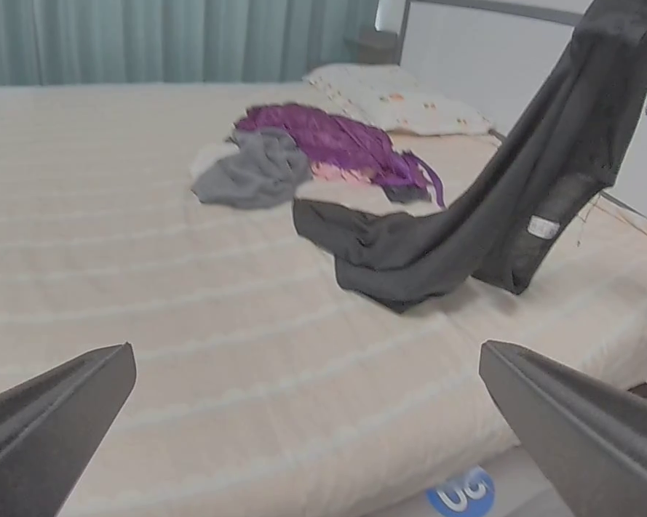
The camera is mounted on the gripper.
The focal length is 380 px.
Q1. Please determine whether the spot at pixel (151, 36) is closer to the camera than the spot at pixel (443, 277).
A1. No.

Q2. Please determine whether the spot at pixel (487, 455) is closer to the camera than the spot at pixel (28, 59).
A2. Yes.

Q3. Please determine whether the spot at pixel (568, 72) is closer to the camera than the spot at pixel (359, 4).
A3. Yes.

Q4. Depth estimate for the spot at pixel (578, 177), please. Measure in cm.
A4. 33.4

Q5. Please determine how far apart the spot at pixel (359, 4) and the spot at pixel (28, 59) are. Measure in cm.
A5. 167.0

Q6. how far between the spot at pixel (578, 177) and the spot at pixel (568, 72)
Measure in cm.
A6. 10.8

